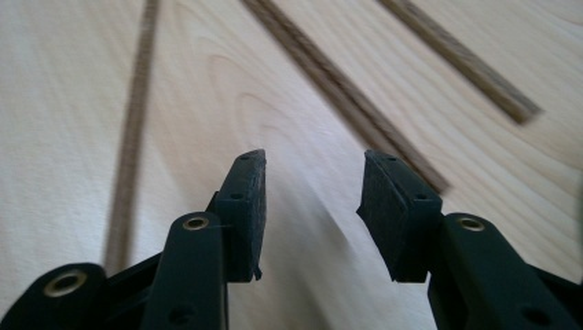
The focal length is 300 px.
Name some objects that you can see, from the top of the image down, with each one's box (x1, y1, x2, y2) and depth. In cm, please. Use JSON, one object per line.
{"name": "brown wooden stick", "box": [243, 0, 448, 191], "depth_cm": 14.7}
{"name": "brown wooden stick", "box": [380, 0, 542, 124], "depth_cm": 15.5}
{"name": "brown wooden stick", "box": [104, 0, 158, 274], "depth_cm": 12.0}

